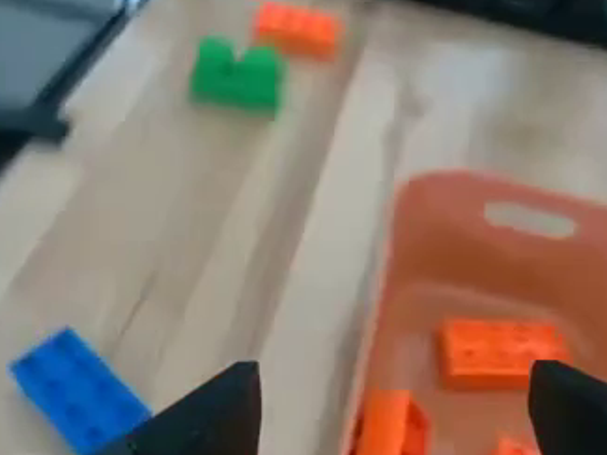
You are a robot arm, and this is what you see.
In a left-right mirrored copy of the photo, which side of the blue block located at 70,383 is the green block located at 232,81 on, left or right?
Left.

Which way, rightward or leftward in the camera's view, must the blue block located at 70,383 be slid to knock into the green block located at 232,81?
Rightward.

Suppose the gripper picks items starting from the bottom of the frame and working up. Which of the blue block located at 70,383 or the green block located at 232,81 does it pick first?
The blue block.

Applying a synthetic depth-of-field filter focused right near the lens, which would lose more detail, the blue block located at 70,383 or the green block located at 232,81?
The green block.

